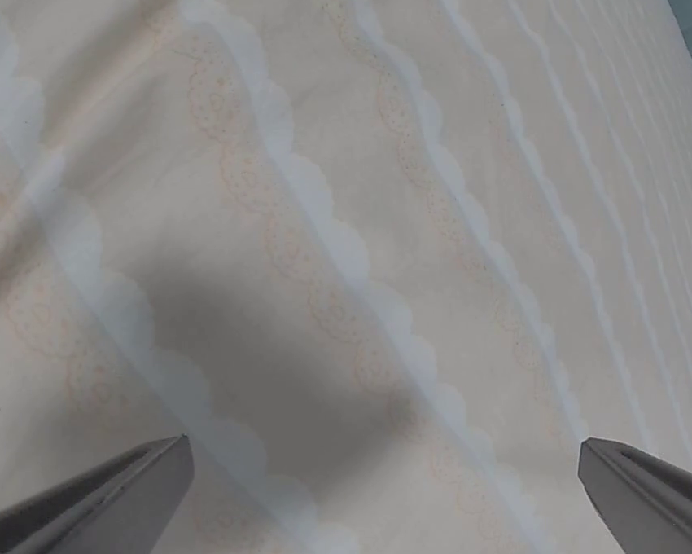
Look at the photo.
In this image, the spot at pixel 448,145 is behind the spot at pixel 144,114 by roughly 3.0 inches.
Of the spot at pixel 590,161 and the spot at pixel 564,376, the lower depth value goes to the spot at pixel 564,376.
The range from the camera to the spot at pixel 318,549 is 5.6 inches.
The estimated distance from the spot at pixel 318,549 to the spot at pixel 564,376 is 7.0 inches.
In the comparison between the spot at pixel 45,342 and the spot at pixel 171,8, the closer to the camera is the spot at pixel 45,342.
